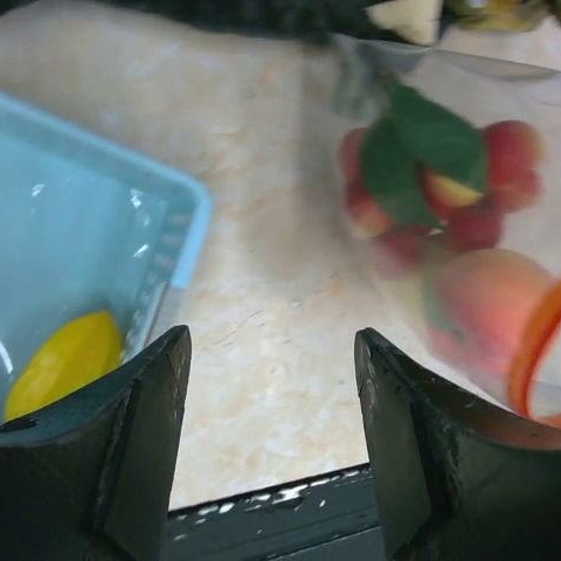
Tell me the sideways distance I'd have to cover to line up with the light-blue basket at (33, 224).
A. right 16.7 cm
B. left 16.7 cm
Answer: B
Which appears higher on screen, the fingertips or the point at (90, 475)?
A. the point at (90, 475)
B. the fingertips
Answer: B
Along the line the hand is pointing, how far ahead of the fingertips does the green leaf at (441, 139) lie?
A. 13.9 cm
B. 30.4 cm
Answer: A
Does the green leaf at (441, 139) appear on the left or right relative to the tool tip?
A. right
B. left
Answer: A
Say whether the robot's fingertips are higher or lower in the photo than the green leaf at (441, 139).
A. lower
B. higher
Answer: A
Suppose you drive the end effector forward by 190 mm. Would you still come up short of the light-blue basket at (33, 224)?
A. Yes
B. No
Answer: B
